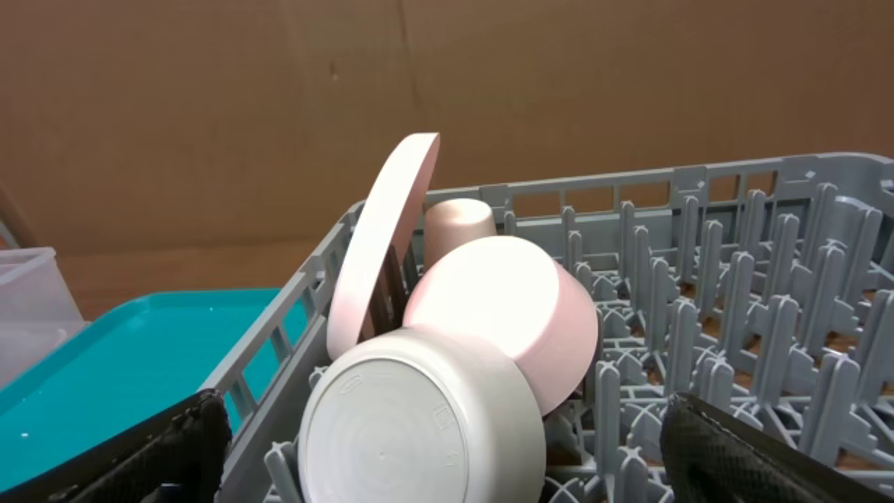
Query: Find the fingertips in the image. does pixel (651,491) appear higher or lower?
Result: lower
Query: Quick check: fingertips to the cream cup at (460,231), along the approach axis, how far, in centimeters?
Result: 25.8
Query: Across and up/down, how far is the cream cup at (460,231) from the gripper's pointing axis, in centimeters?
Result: 1.2 to the right, 6.3 down
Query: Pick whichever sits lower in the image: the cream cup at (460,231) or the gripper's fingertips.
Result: the gripper's fingertips
